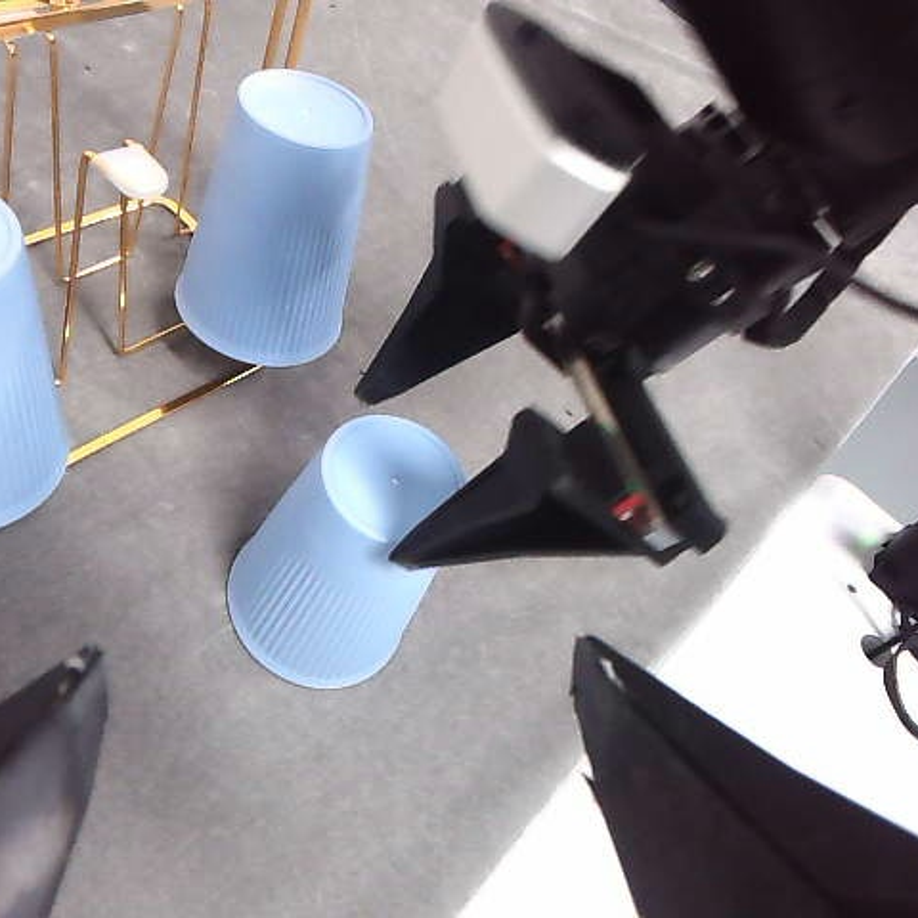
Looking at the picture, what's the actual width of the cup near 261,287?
2.6 inches or so.
